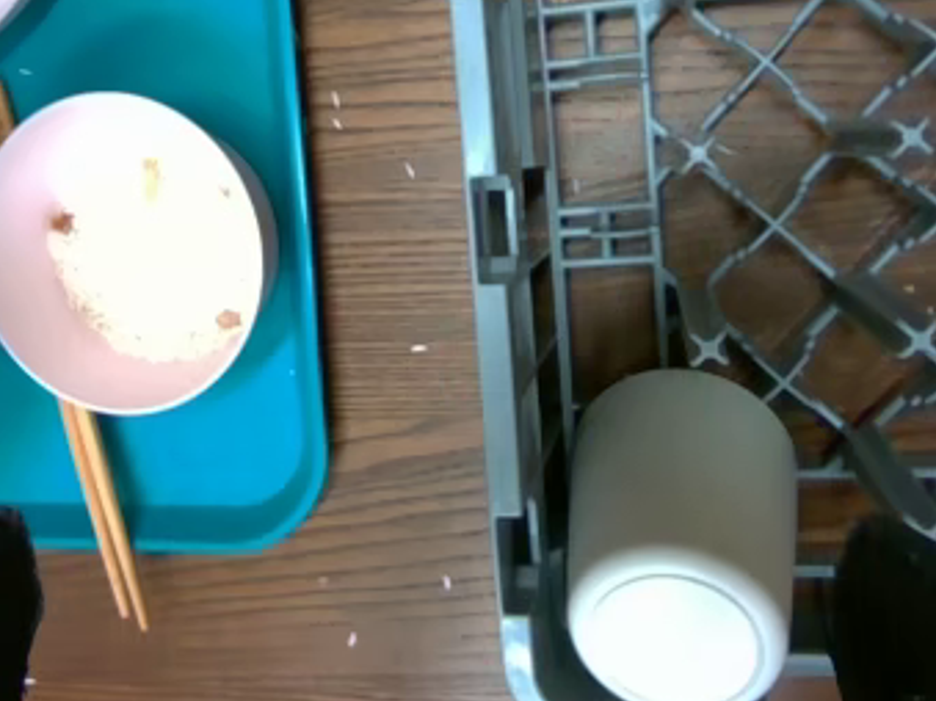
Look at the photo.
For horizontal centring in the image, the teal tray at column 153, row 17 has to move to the right.
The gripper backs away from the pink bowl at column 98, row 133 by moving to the right.
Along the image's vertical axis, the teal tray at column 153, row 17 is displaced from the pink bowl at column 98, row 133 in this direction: up.
